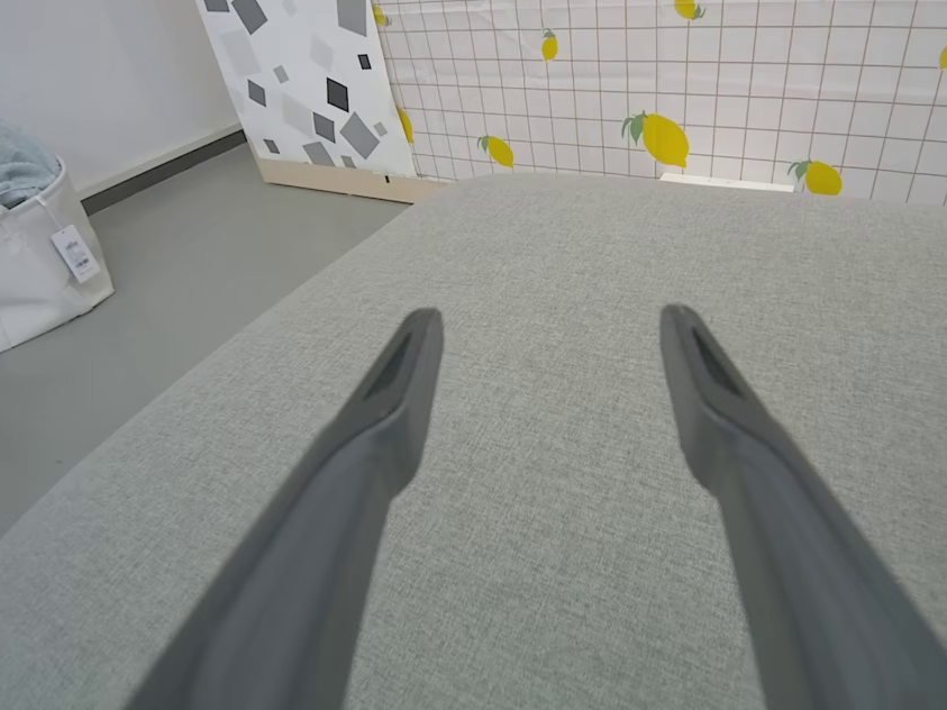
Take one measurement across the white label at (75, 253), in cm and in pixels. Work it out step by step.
True span: about 10.5 cm
Edge pixels: (61, 230), (90, 277)
Apparent span = sqrt((90 - 61)^2 + (277 - 230)^2) = 55 px
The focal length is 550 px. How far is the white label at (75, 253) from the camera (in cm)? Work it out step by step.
Depth = focal length * true span / apparent span = 550 * 10.5 / 55 = 105.0 cm
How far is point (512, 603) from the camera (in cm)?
19.7
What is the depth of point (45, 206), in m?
1.052
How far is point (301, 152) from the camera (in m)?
1.423
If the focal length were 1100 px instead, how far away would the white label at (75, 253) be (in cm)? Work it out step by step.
Depth = focal length * true span / apparent span = 1100 * 10.5 / 55 = 210.0 cm
